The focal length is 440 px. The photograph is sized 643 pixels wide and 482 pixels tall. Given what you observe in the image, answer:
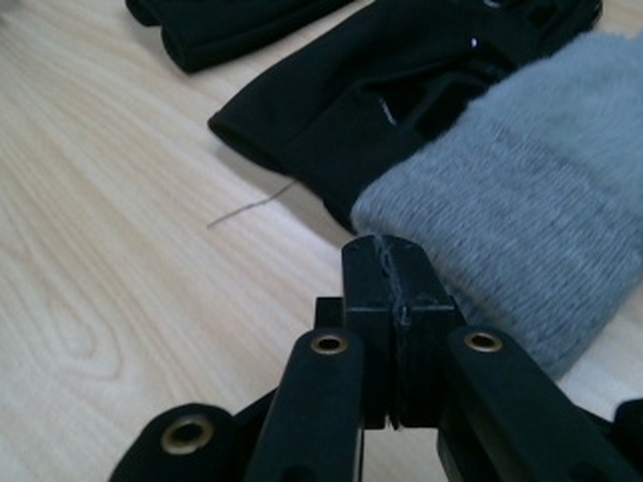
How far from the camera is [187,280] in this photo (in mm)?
170

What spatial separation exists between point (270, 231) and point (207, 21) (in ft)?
0.398

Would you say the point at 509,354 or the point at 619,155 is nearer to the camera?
the point at 509,354

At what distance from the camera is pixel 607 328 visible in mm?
150

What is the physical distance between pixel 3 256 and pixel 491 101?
0.201 metres

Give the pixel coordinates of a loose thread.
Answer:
(250, 205)

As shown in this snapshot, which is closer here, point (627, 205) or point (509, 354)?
point (509, 354)

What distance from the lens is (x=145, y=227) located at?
0.600ft

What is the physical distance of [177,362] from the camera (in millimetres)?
153

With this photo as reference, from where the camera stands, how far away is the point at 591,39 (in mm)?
173

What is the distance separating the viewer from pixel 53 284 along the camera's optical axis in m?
0.172

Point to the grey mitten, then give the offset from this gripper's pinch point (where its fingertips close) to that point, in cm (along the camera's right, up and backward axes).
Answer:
[579, 189], offset (6.8, 2.3, -2.3)

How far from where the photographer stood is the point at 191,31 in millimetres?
218

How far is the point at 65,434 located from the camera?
0.471 feet

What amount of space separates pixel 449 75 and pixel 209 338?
0.155 meters

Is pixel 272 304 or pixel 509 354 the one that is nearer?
pixel 509 354

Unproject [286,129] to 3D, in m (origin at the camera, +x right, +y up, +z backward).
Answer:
(-0.014, 0.046, -0.183)

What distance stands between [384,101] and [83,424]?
0.551ft

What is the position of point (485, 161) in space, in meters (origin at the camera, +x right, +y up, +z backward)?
(0.055, 0.027, -0.144)
